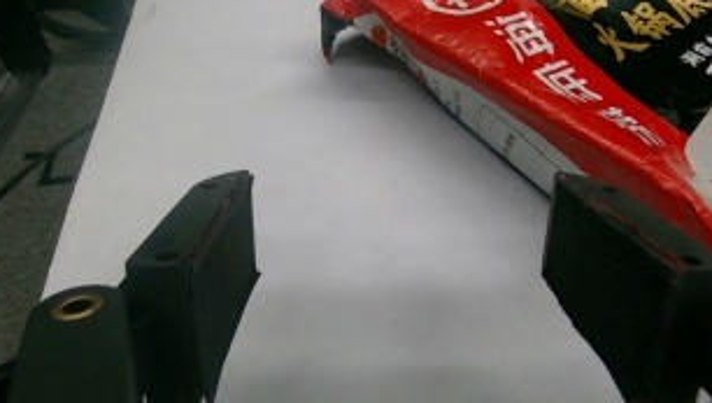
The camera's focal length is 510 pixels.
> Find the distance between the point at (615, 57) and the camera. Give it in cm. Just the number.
15.9
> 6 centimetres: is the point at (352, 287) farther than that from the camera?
yep
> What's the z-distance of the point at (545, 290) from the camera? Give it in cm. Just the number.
13.5
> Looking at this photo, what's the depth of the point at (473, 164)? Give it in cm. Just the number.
16.3
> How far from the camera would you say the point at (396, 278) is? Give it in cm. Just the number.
13.7
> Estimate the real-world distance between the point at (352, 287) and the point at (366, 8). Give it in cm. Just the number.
9.1
